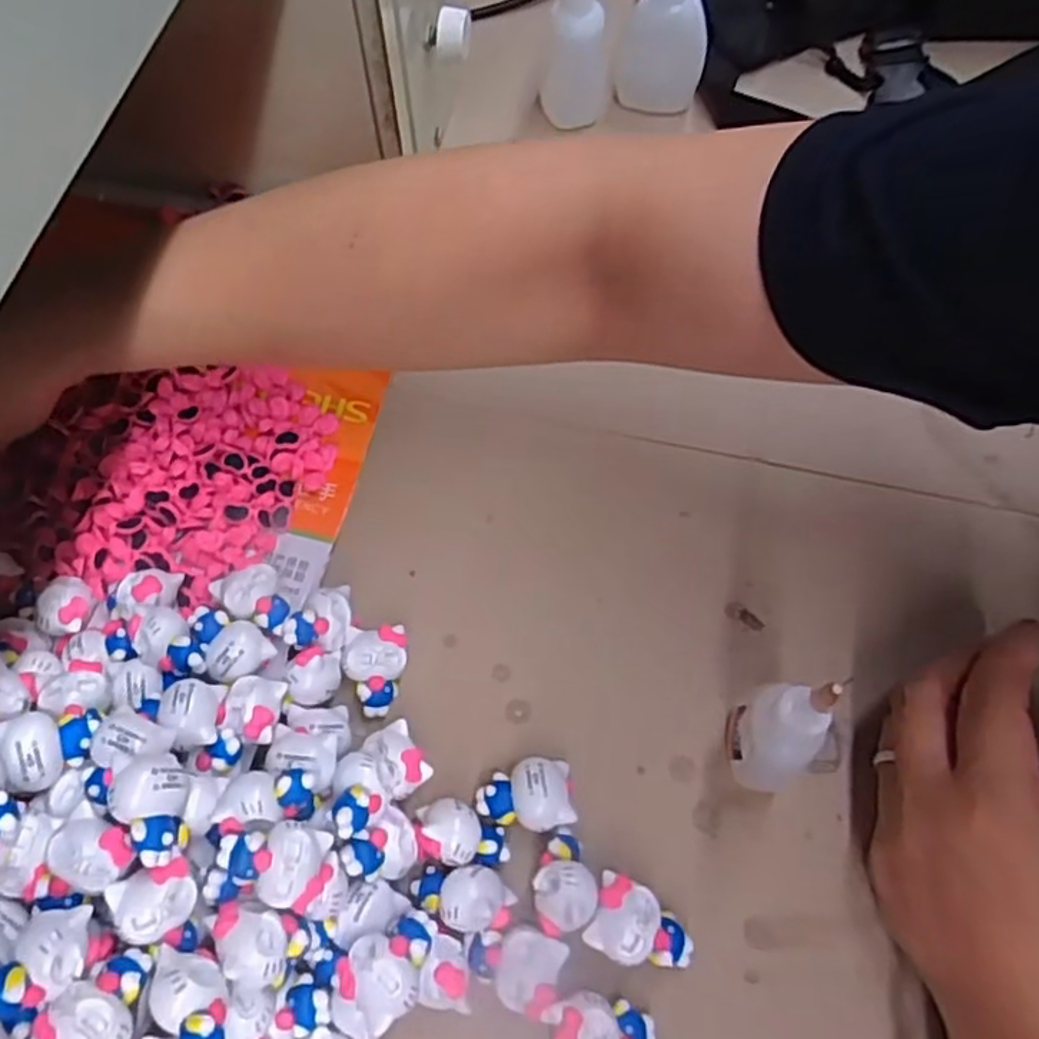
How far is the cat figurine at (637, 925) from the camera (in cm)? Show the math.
Edge pixels: (595, 904), (691, 957)
True size ≈ 3.8 cm
Size in the image = √((691 − 595)² + (957 − 904)²) = 110 px
Focal length ≈ 850 px
Distance = focal length × true size ÷ size in the image = 850 × 3.8 ÷ 110 = 29.4 cm
